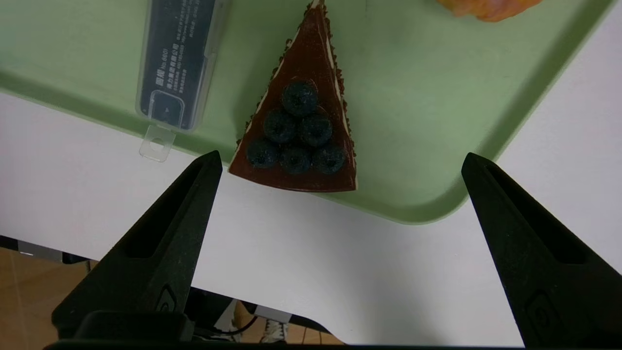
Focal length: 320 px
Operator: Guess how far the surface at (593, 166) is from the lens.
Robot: ~20.9 centimetres
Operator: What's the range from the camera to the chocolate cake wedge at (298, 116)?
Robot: ~14.6 centimetres
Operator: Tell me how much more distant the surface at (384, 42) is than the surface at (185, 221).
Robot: ~8.7 centimetres
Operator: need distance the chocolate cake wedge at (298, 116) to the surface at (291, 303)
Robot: ~20.0 centimetres
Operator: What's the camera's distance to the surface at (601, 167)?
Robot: ~20.9 centimetres
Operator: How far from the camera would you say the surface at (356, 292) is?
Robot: ~27.6 centimetres
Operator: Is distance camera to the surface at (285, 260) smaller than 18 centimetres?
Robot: no
